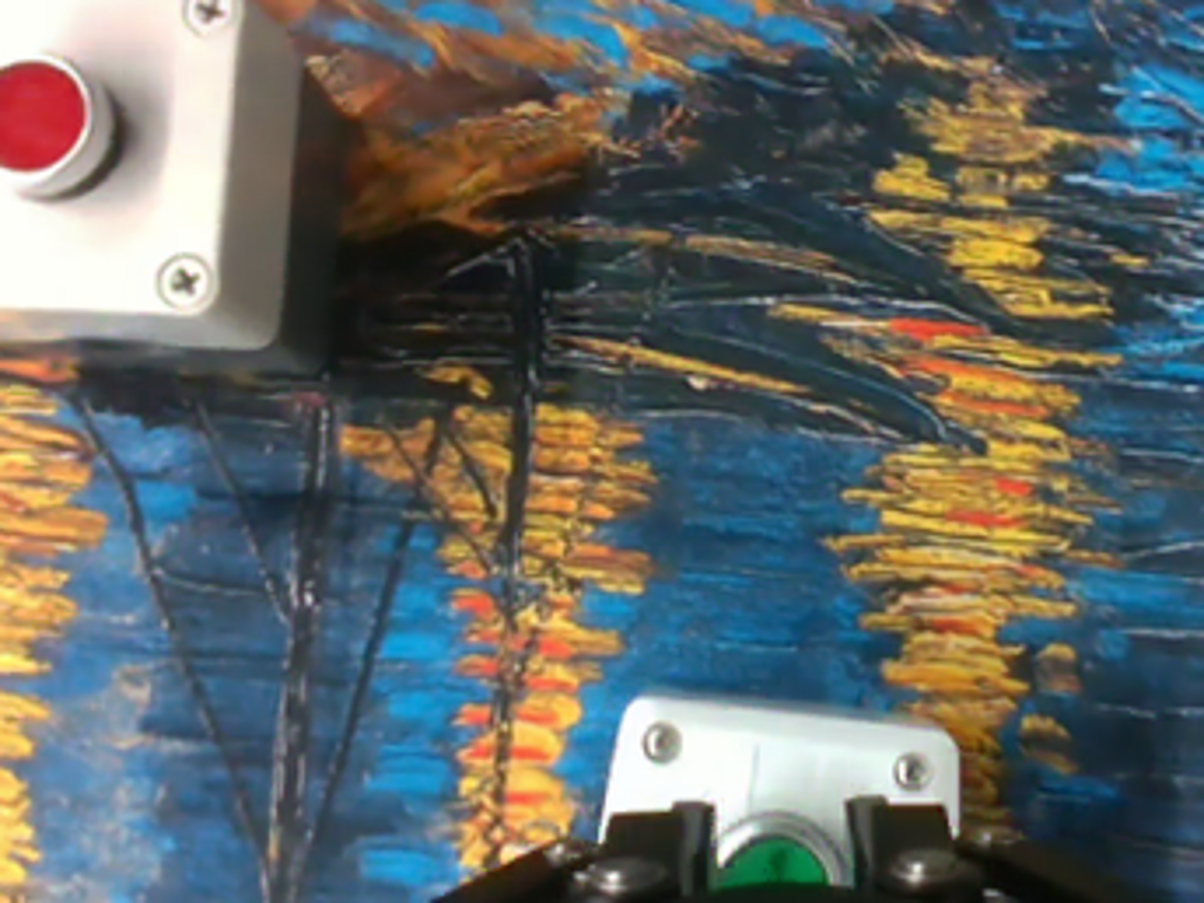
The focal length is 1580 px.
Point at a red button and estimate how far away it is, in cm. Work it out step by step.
Location: (29, 110)
Endpoints: (29, 61), (29, 169)
Size in pixels = 169 - 61 = 108 px
Physical size ≈ 2.3 cm
Distance = focal length × physical size / size in pixels = 1580 × 2.3 / 108 = 33.6 cm
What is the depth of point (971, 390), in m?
0.41
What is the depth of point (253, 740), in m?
0.40
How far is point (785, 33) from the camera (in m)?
0.43
